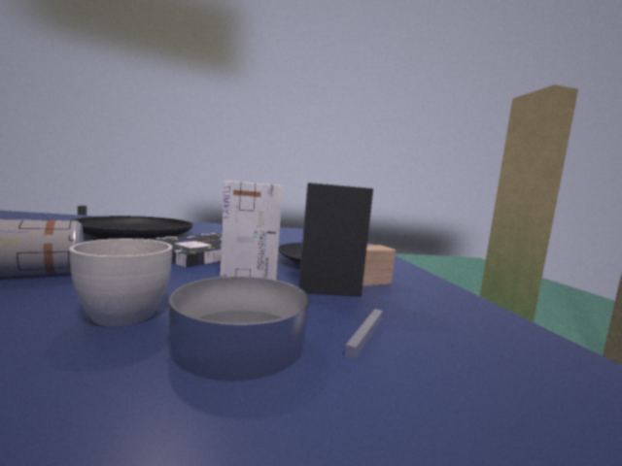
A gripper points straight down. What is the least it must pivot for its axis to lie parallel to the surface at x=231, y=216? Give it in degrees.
about 0 deg
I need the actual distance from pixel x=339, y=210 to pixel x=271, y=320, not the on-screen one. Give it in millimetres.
about 201 mm
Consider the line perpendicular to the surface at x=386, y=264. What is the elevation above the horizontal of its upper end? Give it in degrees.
about 0 deg
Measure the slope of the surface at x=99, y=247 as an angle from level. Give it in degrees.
about 89 deg
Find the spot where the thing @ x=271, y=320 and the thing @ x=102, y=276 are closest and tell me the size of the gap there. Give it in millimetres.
about 27 mm
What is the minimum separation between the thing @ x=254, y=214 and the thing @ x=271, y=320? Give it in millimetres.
about 109 mm
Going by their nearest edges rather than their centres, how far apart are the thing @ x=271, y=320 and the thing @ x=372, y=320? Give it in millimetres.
about 33 mm
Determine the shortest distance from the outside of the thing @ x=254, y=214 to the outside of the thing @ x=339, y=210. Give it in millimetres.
about 35 mm
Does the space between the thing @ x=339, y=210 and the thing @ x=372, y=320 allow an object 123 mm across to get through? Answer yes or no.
no
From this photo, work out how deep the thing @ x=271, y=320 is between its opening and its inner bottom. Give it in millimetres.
about 34 mm
